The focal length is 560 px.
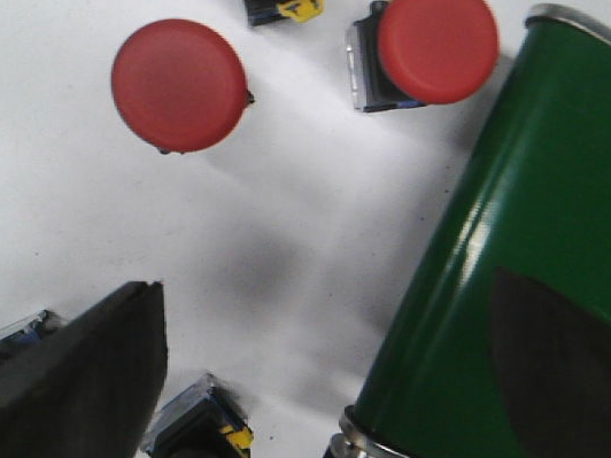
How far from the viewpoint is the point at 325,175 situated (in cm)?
24.5

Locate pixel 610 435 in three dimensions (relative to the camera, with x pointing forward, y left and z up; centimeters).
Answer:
(7.6, -4.0, -2.7)

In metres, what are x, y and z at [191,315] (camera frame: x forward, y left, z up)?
(0.248, 0.049, -0.037)

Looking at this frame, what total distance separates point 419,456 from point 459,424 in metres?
0.02

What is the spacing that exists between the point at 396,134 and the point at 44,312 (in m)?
0.17

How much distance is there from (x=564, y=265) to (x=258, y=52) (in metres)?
0.14

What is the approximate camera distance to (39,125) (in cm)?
23.0

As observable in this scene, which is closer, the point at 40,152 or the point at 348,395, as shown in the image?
the point at 40,152

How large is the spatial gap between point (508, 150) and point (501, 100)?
0.02 metres

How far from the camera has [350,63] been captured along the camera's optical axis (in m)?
0.23

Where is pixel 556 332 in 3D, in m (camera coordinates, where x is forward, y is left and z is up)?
(0.091, -0.040, -0.017)

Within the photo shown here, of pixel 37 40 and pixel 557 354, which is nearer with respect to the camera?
pixel 557 354

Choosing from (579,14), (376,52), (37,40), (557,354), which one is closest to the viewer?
(557,354)

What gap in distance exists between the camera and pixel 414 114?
0.24 meters

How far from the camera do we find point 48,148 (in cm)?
23.1

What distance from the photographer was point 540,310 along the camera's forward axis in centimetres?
9.7

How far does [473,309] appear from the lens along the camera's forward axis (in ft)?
0.61

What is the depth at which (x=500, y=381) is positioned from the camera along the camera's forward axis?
11.1 cm

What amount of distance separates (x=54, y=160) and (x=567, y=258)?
198mm

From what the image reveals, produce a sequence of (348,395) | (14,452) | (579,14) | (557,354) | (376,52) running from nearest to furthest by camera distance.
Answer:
(14,452), (557,354), (579,14), (376,52), (348,395)

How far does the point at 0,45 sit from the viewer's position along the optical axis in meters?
0.22

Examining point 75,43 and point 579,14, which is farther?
point 75,43

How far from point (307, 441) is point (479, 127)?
16.1 centimetres
